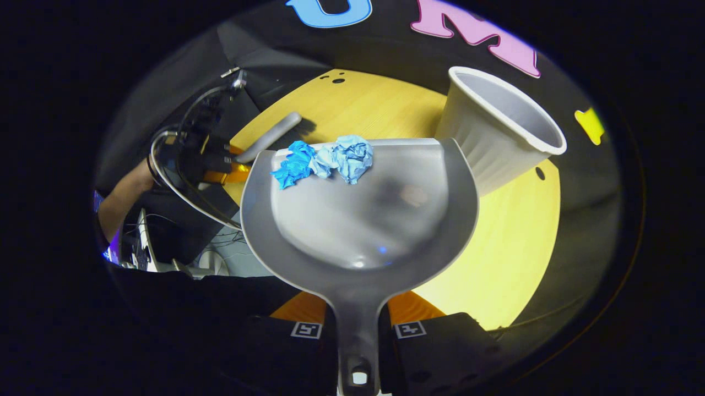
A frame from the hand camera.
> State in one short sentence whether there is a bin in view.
Yes, there is a grey bin on the right.
> How far away does the spot at (290, 188) sit from the point where this was shot? Answer in a sentence.
Measured from the camera, the spot at (290, 188) is 16.9 cm away.
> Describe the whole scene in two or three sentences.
A gripper holds a grey dustpan with crumpled blue and pale blue pieces near its front edge, above a light wooden table. A grey bin stands on the right, and a person's arm and some dark equipment are visible on the left. Colorful letters decorate the dark wall in the background.
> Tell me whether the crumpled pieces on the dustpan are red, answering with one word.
No
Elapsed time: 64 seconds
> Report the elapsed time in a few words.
64 seconds
